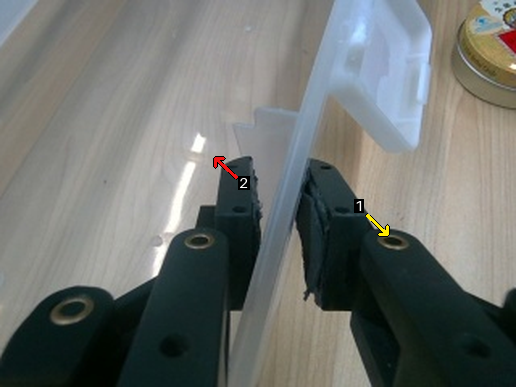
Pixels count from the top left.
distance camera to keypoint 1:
7.7 cm
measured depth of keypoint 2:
20.3 cm
